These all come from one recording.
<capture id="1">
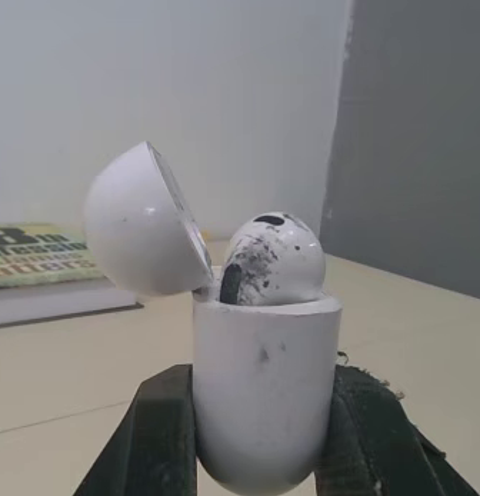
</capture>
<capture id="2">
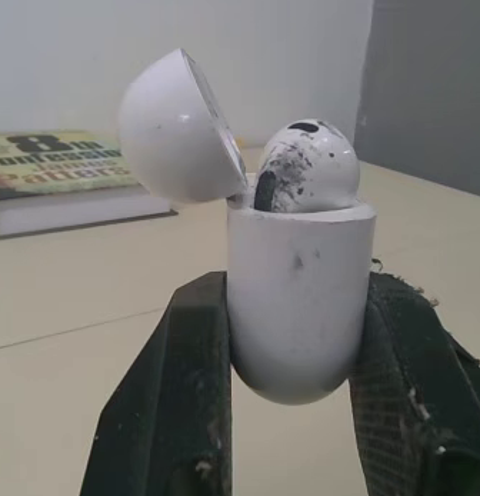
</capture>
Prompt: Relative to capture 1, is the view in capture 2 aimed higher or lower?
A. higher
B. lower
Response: B

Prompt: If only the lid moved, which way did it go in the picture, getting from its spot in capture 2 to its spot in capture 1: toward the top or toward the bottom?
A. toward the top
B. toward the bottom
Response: B

